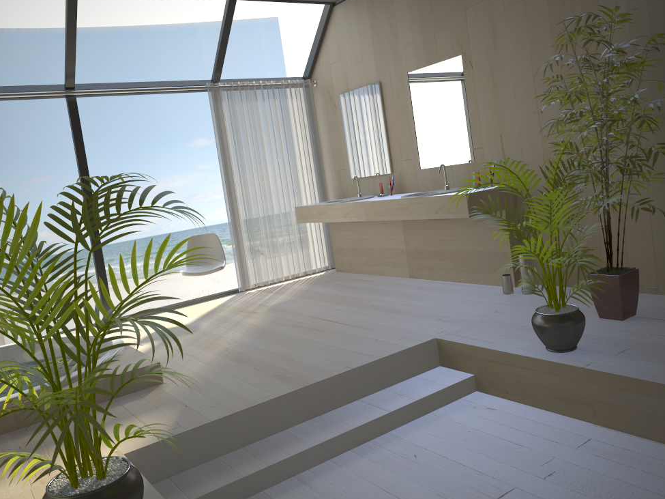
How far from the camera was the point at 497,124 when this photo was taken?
4.60 meters

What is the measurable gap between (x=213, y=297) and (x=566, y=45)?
3952mm

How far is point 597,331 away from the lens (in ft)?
10.8

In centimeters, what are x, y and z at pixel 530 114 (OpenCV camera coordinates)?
(144, -98, 434)

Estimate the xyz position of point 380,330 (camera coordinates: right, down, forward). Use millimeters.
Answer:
(311, 523, 3970)

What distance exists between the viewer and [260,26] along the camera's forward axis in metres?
16.1

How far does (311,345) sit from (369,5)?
11.0 feet

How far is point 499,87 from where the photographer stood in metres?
4.52

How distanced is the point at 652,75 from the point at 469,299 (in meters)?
1.90

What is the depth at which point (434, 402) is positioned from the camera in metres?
3.24

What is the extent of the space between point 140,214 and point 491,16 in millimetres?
12644

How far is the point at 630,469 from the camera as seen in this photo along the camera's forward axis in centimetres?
241

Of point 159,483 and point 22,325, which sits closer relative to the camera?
point 159,483

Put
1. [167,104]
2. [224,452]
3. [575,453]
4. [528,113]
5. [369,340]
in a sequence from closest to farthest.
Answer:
[575,453], [224,452], [369,340], [528,113], [167,104]

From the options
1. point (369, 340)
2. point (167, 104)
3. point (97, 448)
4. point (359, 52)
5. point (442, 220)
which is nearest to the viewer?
point (97, 448)

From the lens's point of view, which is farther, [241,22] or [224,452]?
[241,22]

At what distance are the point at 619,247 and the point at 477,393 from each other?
1491 millimetres

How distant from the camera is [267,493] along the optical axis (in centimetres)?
265

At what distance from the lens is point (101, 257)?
541cm

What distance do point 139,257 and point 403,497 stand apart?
14.1 m

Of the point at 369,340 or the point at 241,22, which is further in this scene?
the point at 241,22

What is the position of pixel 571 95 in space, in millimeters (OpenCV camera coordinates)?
(1354, -867, 3364)

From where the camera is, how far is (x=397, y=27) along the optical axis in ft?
17.3
